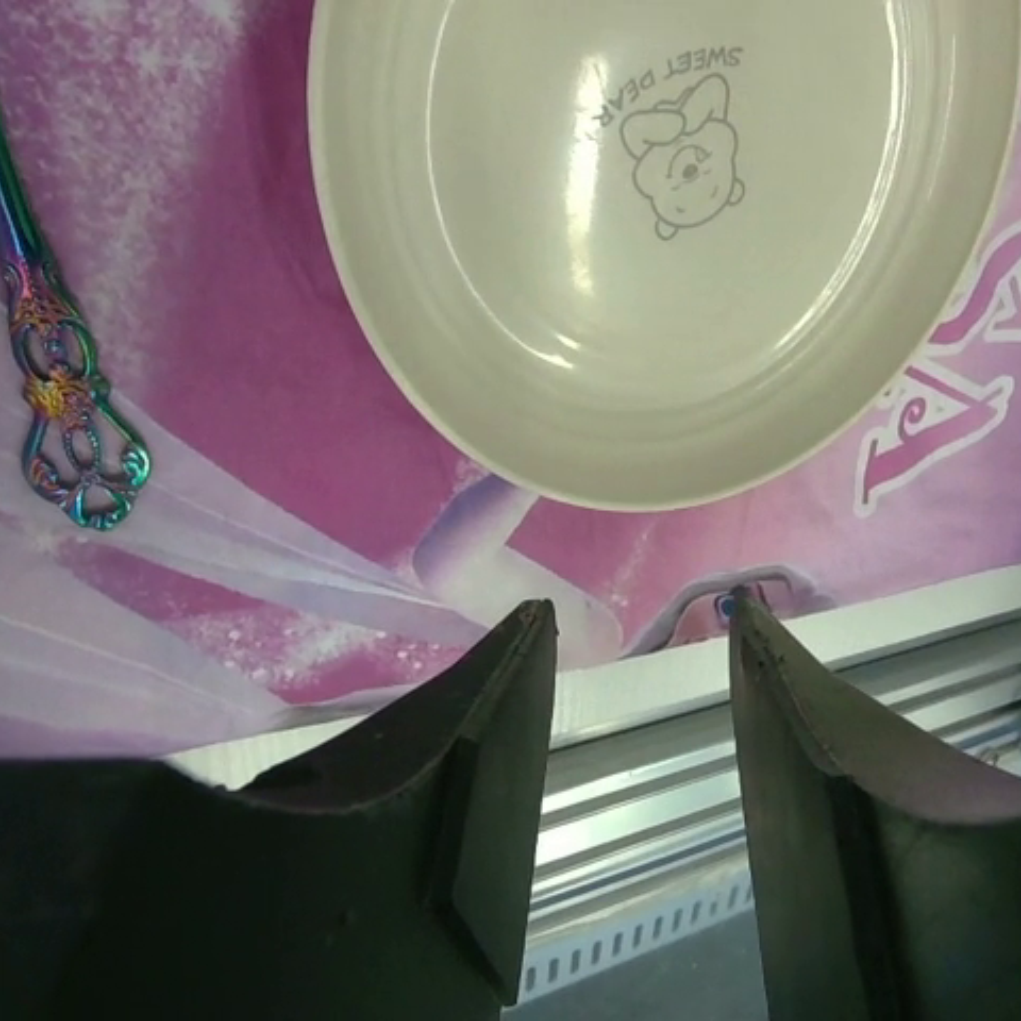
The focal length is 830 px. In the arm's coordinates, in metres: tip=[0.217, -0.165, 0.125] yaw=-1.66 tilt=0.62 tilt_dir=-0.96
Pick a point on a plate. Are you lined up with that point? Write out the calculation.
Plate: at (645, 239)
Where the gripper would land if it went straight down: (486, 453)
Offset right in the image: about 0.057 m
Offset up in the image: about 0.045 m
Image right, in the arm's axes = (cos(yaw), sin(yaw)) = (cos(-1.66), sin(-1.66)) = (-0.089, -0.996)
Image up, in the arm's axes = (-sin(yaw), cos(yaw)) = (0.996, -0.089)
Move = offset right * image right + offset up * image up = 0.057 * (-0.089, -0.996) + 0.045 * (0.996, -0.089) = (0.040, -0.061) m
Goal = tip + move = (0.217, -0.165) + (0.040, -0.061) = (0.257, -0.226) m
Length of the move = sqrt(0.040^2 + (-0.061)^2) = 0.073 m
Lined up (within 0.02 m)? 0.073 >= 0.02, so no
